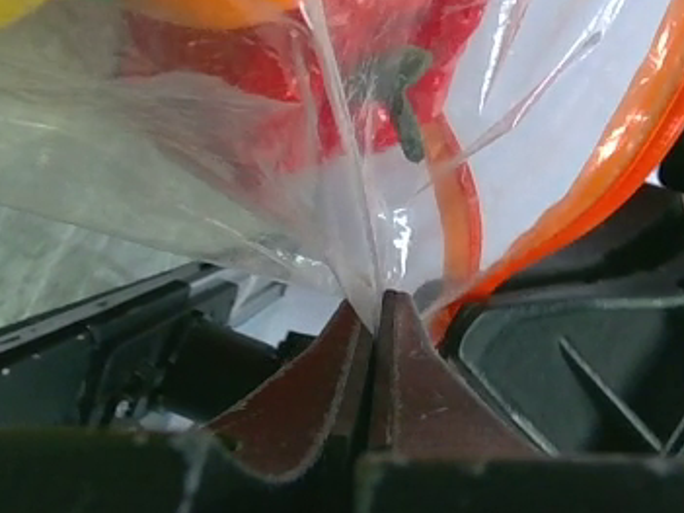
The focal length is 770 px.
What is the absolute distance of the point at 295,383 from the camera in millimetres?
97

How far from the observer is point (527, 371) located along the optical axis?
173mm

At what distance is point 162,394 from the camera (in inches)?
19.25

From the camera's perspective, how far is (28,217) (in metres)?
0.310

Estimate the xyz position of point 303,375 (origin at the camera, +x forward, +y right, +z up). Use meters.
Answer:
(0.099, -0.005, -0.015)

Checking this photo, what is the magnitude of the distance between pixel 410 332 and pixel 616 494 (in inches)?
3.32

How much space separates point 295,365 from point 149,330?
0.365 meters

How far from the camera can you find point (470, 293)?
0.554ft

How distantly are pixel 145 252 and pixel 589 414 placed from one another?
297mm

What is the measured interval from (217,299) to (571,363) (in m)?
0.398

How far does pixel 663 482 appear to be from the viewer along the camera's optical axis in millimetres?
32

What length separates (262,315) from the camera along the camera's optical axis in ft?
2.436

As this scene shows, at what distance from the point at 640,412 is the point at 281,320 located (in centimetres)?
61.6

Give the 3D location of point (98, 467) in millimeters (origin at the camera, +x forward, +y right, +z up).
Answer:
(34, -10, -9)

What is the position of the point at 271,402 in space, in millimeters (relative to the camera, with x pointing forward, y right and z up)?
(90, -8, -17)

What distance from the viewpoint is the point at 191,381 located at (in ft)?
1.589

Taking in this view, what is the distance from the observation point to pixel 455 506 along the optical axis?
0.105ft
